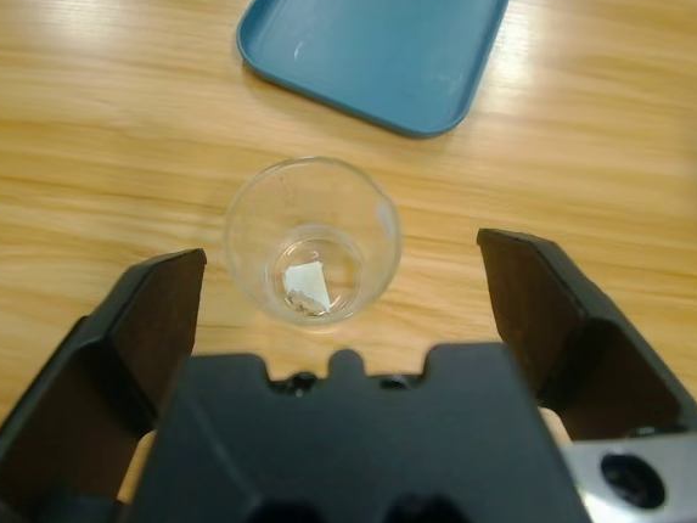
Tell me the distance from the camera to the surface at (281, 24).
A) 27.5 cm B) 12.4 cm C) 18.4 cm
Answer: A
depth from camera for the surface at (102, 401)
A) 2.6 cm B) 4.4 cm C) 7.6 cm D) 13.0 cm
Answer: C
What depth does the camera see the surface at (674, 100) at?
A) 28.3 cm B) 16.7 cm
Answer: A
